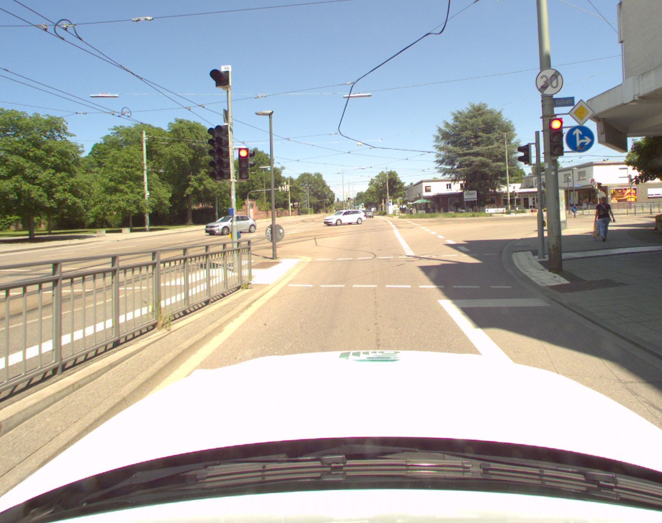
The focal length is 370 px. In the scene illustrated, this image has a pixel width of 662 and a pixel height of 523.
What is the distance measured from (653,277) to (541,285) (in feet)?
6.33

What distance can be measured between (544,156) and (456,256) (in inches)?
167

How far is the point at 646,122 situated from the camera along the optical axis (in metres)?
8.22

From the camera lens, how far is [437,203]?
7365 cm

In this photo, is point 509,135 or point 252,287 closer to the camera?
point 252,287

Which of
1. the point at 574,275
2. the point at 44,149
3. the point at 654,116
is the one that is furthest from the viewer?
the point at 44,149

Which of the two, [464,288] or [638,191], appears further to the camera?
[638,191]

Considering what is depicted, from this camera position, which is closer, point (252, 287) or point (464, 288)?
point (464, 288)

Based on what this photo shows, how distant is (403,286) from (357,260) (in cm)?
408

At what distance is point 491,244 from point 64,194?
95.2 feet

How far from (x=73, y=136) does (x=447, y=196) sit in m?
58.3

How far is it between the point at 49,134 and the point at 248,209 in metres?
38.8

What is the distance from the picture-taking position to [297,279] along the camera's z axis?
8.75 metres

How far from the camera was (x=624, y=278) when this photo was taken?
21.7 feet

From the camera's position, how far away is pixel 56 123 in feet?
94.8

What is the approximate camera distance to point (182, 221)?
5899cm

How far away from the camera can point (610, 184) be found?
49.9m

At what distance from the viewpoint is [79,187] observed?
2861 cm

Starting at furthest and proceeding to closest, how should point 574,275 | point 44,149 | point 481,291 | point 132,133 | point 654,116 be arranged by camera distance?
point 132,133, point 44,149, point 654,116, point 574,275, point 481,291

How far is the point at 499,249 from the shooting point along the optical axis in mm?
12436

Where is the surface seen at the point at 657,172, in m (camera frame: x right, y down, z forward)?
(12.76, -3.36, 13.16)

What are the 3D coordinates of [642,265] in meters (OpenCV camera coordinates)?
(6.62, 0.10, 7.45)

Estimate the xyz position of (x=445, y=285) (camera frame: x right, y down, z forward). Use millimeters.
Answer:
(2314, 469, 7395)
